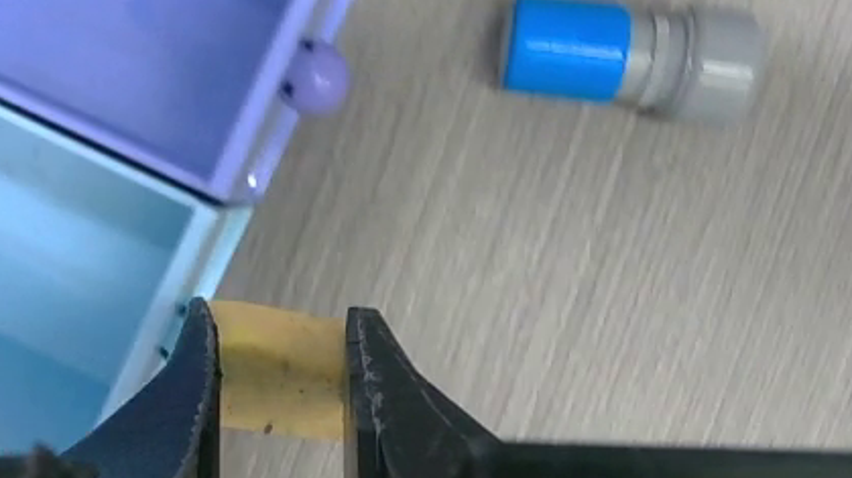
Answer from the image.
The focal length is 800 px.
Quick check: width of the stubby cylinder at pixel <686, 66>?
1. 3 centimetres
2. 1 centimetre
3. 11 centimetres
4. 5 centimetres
1. 3 centimetres
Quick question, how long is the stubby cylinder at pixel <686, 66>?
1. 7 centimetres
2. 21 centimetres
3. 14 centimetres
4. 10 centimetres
1. 7 centimetres
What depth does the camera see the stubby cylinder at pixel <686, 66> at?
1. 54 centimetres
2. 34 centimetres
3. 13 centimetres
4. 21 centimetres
4. 21 centimetres
